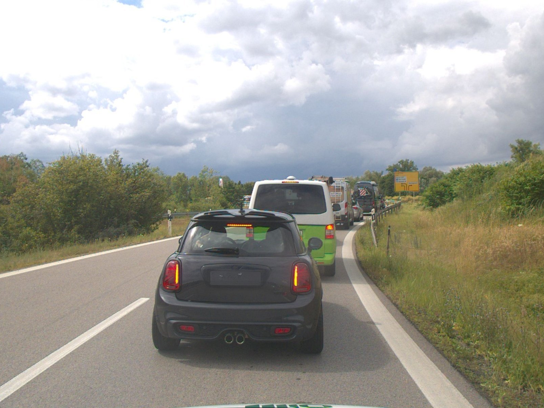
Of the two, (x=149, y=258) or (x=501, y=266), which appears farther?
(x=149, y=258)

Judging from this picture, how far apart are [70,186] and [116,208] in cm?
319

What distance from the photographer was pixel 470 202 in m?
34.4

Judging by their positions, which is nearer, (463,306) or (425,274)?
(463,306)

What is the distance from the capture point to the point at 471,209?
32.4m

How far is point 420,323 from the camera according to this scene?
7.31m

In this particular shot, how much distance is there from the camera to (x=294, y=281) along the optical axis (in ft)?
17.2

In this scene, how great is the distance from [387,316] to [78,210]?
23463 mm

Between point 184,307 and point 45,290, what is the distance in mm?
5138

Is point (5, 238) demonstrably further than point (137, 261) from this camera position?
Yes

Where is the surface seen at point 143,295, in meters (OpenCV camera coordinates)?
(-2.10, 1.43, 8.91)

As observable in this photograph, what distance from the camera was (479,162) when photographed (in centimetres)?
6270

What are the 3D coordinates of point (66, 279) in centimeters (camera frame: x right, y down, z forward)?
(-400, 140, 1061)

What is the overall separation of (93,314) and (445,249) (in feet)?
40.8

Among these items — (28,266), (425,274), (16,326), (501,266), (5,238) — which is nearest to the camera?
(16,326)

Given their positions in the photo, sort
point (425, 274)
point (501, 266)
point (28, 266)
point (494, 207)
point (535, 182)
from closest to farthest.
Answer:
point (425, 274) → point (501, 266) → point (28, 266) → point (535, 182) → point (494, 207)

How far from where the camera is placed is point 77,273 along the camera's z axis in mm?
11577

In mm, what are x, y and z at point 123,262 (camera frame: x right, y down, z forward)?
(-3714, 1396, 13698)

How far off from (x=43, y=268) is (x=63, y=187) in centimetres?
1545

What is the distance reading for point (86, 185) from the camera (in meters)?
27.2

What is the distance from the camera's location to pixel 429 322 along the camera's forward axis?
289 inches

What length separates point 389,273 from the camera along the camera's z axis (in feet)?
38.9

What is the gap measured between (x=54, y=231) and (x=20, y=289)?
1892 centimetres
